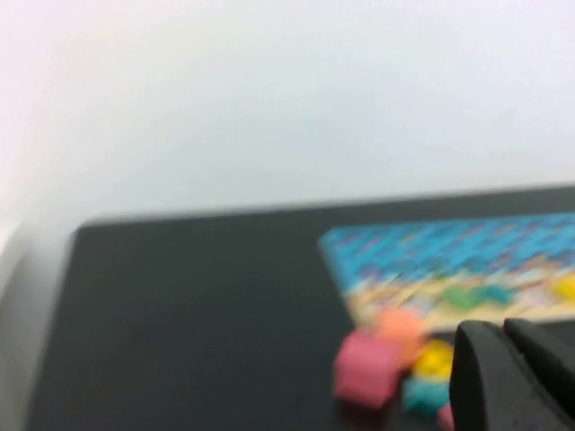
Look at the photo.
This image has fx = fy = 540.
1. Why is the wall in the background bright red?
It isn't red; it's white.
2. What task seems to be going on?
Possibly picking up small colourful objects.
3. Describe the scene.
A blurry view shows a dark tabletop against a plain white background. Several small, brightly coloured objects sit near the bottom right, close to a dark gripper. Behind them is a flat, colourful item with a blue upper part and a beige lower part.
4. What is the distance between the camera and the spot at pixel (480, 137)? Tell me briefly.
63.6 centimeters or so.
5. distance from camera to the pink cube located at (367, 366)? Tell me briefly.
The pink cube located at (367, 366) sits about 35.9 centimeters away.
